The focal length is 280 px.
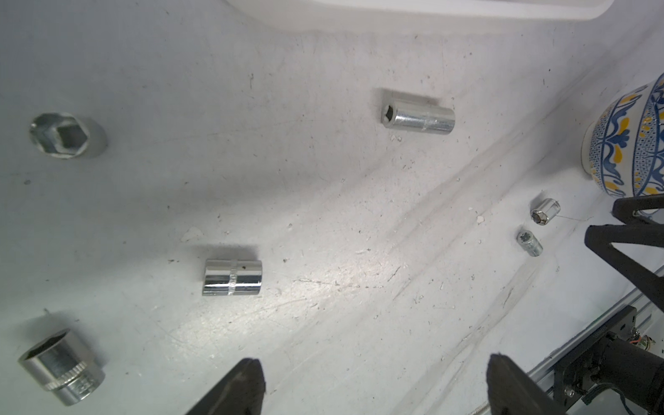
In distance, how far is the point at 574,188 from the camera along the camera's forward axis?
0.272m

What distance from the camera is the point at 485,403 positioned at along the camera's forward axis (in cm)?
27.4

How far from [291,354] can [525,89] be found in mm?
261

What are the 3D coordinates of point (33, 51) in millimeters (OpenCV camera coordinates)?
(-106, -52, 114)

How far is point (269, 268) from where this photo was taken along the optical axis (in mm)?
163

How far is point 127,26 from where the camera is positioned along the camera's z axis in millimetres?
121

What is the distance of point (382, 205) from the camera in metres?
0.183

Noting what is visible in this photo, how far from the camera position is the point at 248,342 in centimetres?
16.6

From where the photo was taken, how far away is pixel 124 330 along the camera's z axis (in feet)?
0.466

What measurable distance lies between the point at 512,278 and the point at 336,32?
0.255 m

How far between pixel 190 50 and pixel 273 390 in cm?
17.8

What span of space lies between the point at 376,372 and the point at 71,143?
0.211 metres

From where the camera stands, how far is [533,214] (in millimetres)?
251

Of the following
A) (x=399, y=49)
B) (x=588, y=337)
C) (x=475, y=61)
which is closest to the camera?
(x=399, y=49)

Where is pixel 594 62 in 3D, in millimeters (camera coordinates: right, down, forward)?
(260, -135, 249)

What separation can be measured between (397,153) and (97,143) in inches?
5.75

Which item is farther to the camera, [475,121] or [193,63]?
[475,121]

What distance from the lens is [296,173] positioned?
158 millimetres

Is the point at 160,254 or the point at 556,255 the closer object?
the point at 160,254

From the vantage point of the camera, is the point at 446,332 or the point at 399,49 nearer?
the point at 399,49

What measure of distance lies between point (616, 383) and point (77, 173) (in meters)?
0.540

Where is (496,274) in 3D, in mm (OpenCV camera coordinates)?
(154, 59, 246)

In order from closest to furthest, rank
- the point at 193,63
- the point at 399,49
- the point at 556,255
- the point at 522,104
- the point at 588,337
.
1. the point at 193,63
2. the point at 399,49
3. the point at 522,104
4. the point at 556,255
5. the point at 588,337
